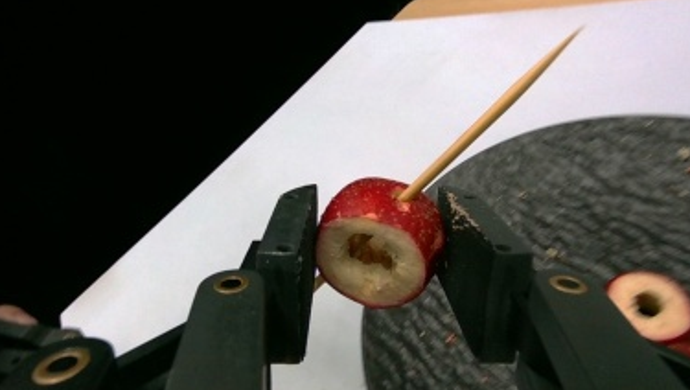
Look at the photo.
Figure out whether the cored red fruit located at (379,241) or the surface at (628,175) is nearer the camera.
the cored red fruit located at (379,241)
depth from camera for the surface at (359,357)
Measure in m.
about 0.222 m
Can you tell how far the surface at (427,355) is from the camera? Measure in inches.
about 7.5 in
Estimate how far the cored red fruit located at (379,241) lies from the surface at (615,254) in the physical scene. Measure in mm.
about 148 mm
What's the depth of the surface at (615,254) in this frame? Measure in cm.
about 17.9 cm
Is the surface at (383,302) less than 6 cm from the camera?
no
